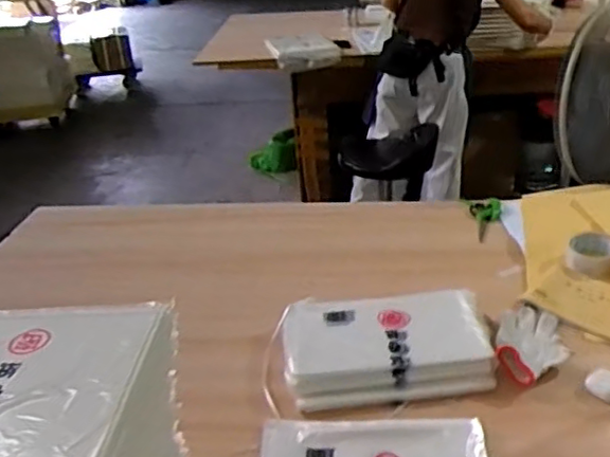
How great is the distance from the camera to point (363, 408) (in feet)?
3.076

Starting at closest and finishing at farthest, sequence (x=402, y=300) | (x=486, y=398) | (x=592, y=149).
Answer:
1. (x=486, y=398)
2. (x=402, y=300)
3. (x=592, y=149)

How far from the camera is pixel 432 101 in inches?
109.66

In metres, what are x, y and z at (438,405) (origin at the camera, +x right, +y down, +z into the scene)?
(0.191, 0.253, 0.932)

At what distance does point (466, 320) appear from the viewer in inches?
40.52

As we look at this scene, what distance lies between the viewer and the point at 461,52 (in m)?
2.653

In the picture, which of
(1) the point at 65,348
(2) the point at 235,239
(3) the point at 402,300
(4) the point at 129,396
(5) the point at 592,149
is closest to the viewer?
(4) the point at 129,396

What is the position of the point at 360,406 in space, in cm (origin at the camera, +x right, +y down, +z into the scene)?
(8.0, 25.5, 94.0)

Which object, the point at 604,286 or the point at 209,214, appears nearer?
the point at 604,286

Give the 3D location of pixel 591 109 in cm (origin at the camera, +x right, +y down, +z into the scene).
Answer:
(72.6, -30.2, 161.5)

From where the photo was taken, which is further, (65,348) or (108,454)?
(65,348)

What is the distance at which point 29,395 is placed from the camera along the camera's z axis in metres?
0.584

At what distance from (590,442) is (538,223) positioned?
588 millimetres

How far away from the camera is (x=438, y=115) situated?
278.3 cm

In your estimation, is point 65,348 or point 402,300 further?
point 402,300

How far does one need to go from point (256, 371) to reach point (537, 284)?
0.543m

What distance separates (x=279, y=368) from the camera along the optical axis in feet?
3.354

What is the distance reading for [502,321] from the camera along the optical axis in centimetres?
110.0

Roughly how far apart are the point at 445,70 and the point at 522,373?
6.382ft

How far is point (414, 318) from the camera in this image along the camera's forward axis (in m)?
1.066

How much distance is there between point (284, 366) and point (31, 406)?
1.585 feet

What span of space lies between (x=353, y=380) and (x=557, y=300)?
430 mm

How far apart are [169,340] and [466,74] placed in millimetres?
2330
